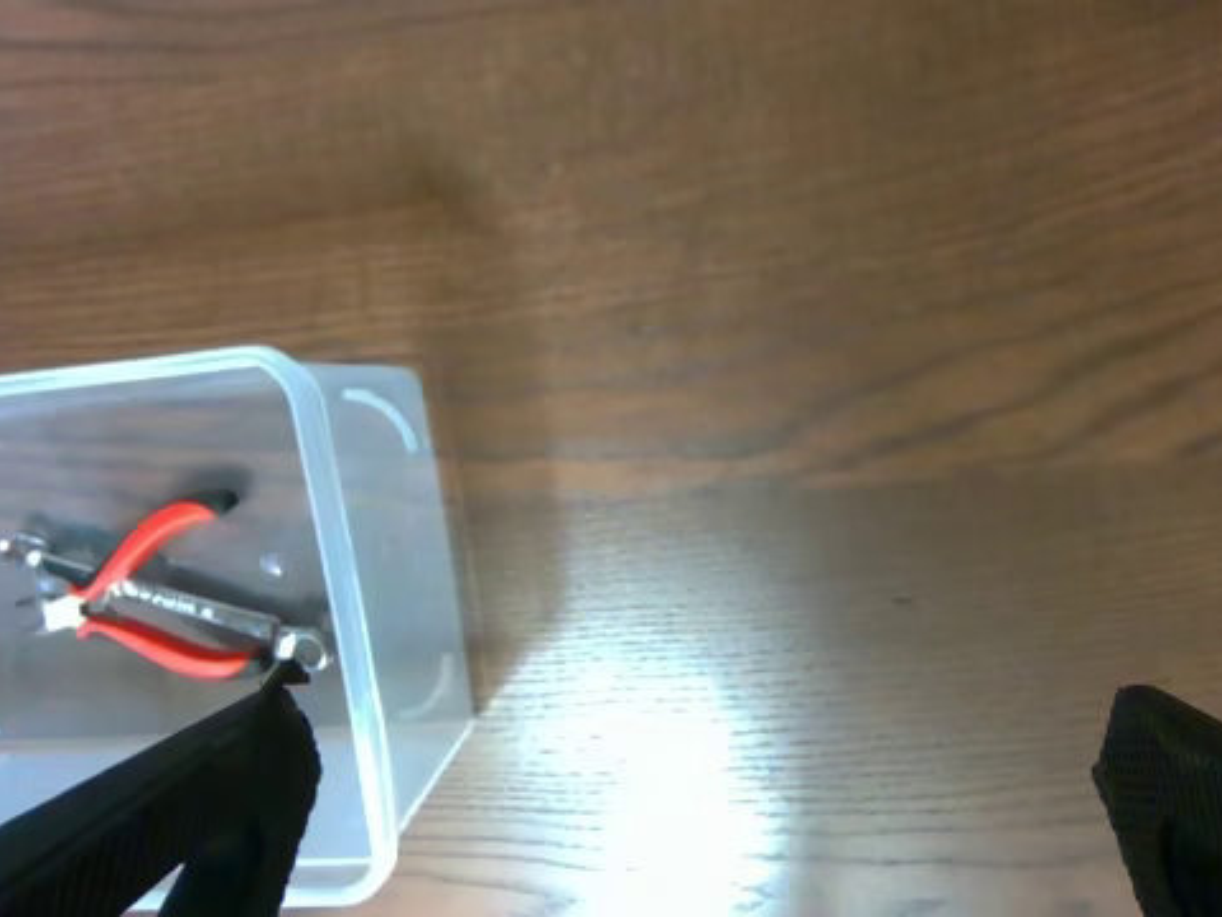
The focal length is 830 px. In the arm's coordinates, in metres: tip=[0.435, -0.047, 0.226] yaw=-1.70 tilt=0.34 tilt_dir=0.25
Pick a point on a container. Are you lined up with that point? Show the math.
Container: pixel (54, 449)
Spot straight below the gripper: (781, 477)
Offset right in the image ≈ -0.328 m
Offset up in the image ≈ 0.004 m
Image right, in the arm's axes = (cos(yaw), sin(yaw)) = (cos(-1.70), sin(-1.70)) = (-0.129, -0.992)
Image up, in the arm's axes = (-sin(yaw), cos(yaw)) = (0.992, -0.129)
Move = offset right * image right + offset up * image up = -0.328 * (-0.129, -0.992) + 0.004 * (0.992, -0.129) = (0.046, 0.325) m
Target = tip + move = (0.435, -0.047) + (0.046, 0.325) = (0.481, 0.278) m
Distance to move = sqrt(0.046^2 + 0.325^2) = 0.328 m
Lined up (within 0.02 m)? 0.328 >= 0.02, so no
